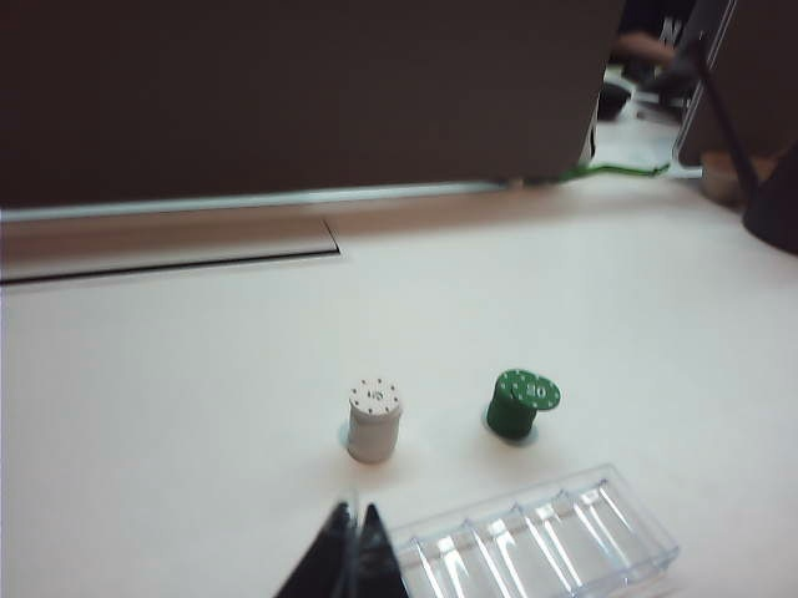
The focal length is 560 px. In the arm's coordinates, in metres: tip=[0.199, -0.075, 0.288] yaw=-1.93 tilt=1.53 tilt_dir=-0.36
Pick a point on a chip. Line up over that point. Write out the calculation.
Chip: at (535, 390)
Going straight down, the gripper lands: below the picture
Offset right in the picture ≈ 0.116 m
Offset up in the picture ≈ 0.285 m
Picture right, in the arm's axes = (cos(yaw), sin(yaw)) = (cos(-1.93), sin(-1.93)) = (-0.352, -0.936)
Picture up, in the arm's axes = (-sin(yaw), cos(yaw)) = (0.936, -0.352)
Move = offset right * picture right + offset up * picture up = 0.116 * (-0.352, -0.936) + 0.285 * (0.936, -0.352) = (0.226, -0.209) m
Goal = tip + move = (0.199, -0.075) + (0.226, -0.209) = (0.425, -0.284) m
Distance to move = sqrt(0.226^2 + (-0.209)^2) = 0.308 m
Lined up already (within 0.02 m)? 0.308 >= 0.02, so no
